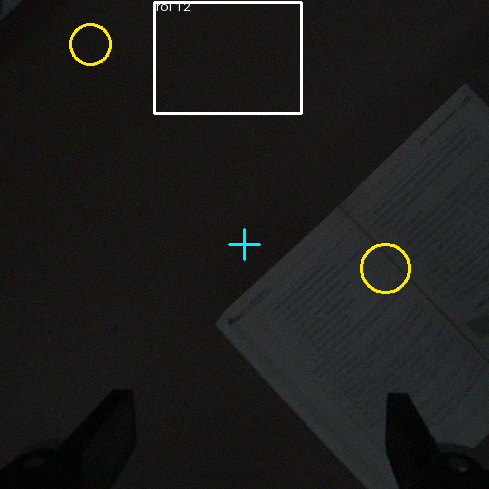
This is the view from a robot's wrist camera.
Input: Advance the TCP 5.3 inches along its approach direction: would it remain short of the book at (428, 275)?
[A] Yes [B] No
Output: A
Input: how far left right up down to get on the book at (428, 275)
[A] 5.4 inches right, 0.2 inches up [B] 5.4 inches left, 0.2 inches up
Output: A
